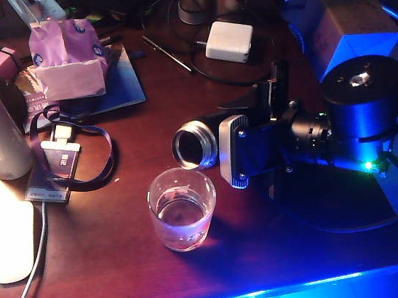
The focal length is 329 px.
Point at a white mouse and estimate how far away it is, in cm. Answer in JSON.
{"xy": [11, 243], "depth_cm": 44.1}
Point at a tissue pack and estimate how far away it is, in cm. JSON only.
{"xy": [67, 54], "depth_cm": 50.6}
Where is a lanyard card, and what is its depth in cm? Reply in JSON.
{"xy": [56, 163], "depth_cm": 50.9}
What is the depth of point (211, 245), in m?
0.444
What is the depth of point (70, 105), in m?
0.556
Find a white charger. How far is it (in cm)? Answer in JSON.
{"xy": [229, 40], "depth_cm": 61.1}
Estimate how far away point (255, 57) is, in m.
0.628
